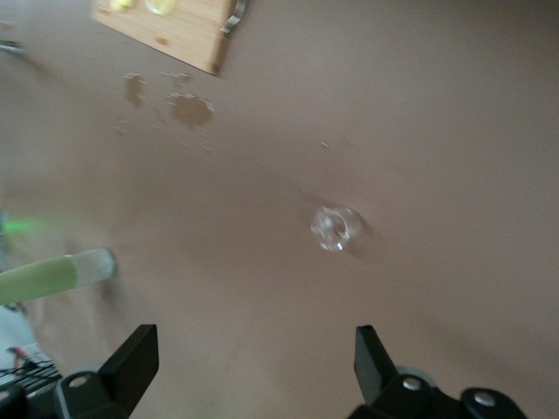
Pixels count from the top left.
What's the actual width across the cup, in centimetres? Just the number.
Answer:
6.8
Which object has the greater depth, the olive-green bottle or the cup?
Answer:
olive-green bottle
